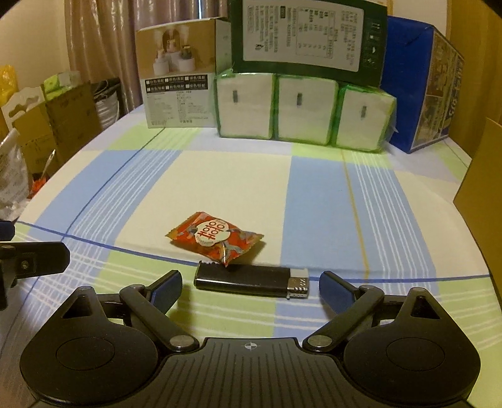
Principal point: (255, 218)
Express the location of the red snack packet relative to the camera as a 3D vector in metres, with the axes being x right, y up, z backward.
(-0.025, -0.016, -0.169)
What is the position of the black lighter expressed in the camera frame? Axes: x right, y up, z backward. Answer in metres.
(0.000, -0.044, -0.159)
